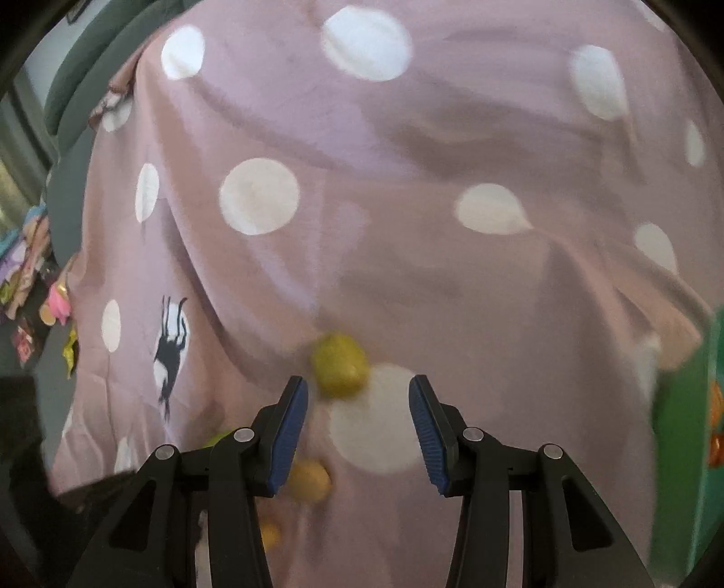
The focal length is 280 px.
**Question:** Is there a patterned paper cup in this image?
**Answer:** No.

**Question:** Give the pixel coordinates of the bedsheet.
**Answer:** x=407, y=158

